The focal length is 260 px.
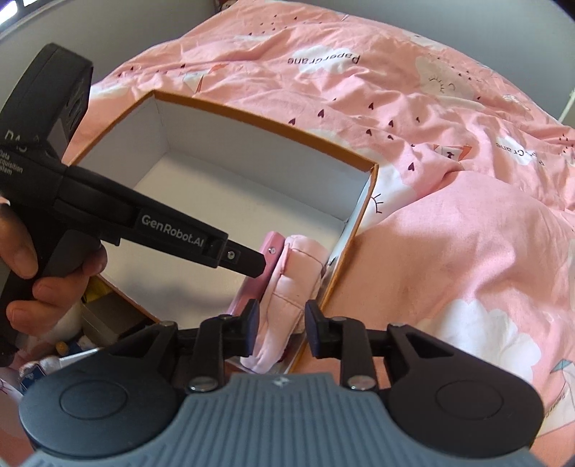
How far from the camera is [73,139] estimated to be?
0.312m

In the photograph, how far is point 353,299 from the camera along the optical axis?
268 millimetres

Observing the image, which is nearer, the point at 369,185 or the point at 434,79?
the point at 369,185

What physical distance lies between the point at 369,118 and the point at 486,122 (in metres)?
0.367

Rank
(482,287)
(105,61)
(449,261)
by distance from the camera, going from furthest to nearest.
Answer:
1. (105,61)
2. (449,261)
3. (482,287)

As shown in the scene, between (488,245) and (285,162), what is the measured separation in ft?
0.818

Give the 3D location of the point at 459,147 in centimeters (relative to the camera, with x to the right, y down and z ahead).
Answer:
(33.5, -17.9, 40.6)

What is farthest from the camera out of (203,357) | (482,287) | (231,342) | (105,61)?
(105,61)

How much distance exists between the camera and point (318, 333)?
0.100 meters

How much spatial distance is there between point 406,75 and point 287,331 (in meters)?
0.644

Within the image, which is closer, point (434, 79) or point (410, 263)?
point (410, 263)

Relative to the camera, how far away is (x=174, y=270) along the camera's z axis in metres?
0.299

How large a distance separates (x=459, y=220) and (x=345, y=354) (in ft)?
0.879

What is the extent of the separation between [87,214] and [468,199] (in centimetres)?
36.7

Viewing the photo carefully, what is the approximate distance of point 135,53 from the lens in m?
1.178

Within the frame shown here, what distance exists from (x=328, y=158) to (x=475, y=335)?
22.6cm

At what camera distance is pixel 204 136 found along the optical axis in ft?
1.062

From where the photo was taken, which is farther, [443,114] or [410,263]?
[443,114]

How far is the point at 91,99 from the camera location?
0.334 meters

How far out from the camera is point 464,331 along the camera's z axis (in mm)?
196

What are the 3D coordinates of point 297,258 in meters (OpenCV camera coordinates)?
(0.012, 0.013, 0.215)

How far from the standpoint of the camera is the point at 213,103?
267 mm

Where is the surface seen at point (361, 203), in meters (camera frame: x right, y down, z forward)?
(0.072, -0.035, 0.237)
